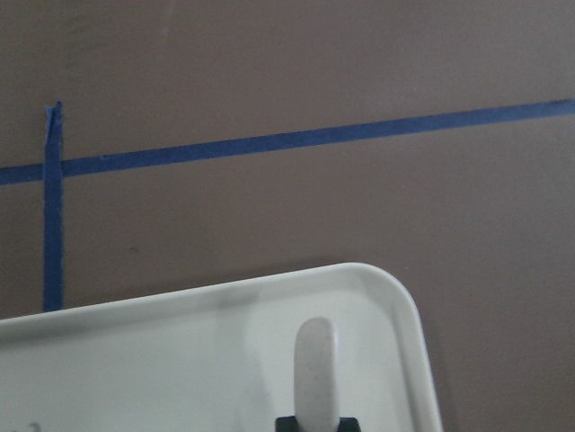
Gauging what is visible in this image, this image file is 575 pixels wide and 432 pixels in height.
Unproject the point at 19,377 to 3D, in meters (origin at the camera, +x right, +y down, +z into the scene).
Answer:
(-0.128, 0.076, 0.199)

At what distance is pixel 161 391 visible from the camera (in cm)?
20.2

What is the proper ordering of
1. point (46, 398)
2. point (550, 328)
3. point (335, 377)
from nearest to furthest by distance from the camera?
point (335, 377) < point (46, 398) < point (550, 328)

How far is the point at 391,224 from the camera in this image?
0.234 meters

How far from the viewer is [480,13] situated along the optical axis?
0.277 meters

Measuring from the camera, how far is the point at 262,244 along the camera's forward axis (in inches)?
8.91

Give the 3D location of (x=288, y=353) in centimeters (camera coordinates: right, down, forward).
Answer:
(0.0, 6.8, 21.1)

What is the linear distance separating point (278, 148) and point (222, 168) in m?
0.034

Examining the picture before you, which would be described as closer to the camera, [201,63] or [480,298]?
[480,298]

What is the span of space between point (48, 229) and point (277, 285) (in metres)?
0.124

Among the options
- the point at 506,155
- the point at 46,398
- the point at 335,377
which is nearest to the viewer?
the point at 335,377

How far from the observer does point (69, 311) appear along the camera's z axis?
0.202 m

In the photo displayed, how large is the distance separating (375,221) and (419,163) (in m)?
0.046

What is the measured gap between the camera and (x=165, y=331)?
20.9 cm

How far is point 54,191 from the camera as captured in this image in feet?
0.744

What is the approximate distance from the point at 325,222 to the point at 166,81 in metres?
0.126

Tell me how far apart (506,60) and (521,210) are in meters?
0.101

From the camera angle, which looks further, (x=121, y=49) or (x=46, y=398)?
(x=121, y=49)

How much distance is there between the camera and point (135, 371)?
0.667ft

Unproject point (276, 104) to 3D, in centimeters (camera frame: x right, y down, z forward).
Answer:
(-0.7, -6.8, 24.9)

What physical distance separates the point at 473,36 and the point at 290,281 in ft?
0.658

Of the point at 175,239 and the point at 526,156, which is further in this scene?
the point at 526,156

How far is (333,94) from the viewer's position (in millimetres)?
254
